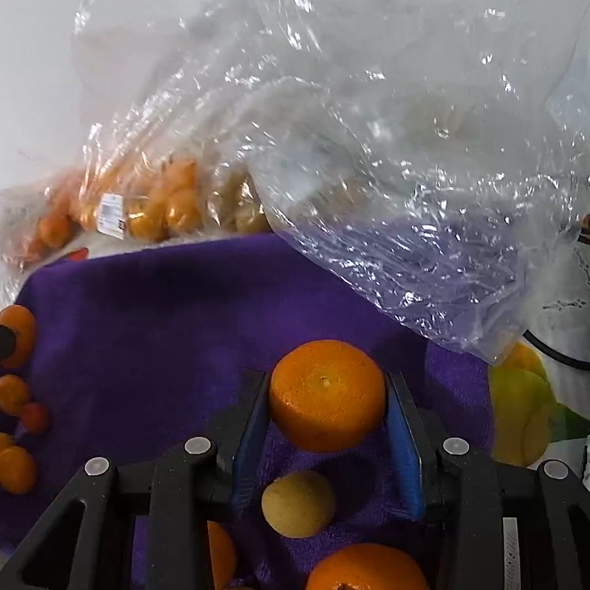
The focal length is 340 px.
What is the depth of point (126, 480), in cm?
6.6
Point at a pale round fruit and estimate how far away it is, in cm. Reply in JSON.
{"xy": [299, 504], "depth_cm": 10.3}
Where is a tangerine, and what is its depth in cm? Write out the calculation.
Pixel: (327, 395)
Opposite edges: (269, 401), (386, 391)
Apparent size = √((386 - 269)² + (401 - 391)²) = 117 px
Physical size ≈ 3.8 cm
Depth = focal length · physical size / apparent size = 340 · 3.8 / 117 = 11.0 cm
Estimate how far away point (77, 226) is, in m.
0.305
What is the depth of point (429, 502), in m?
0.065
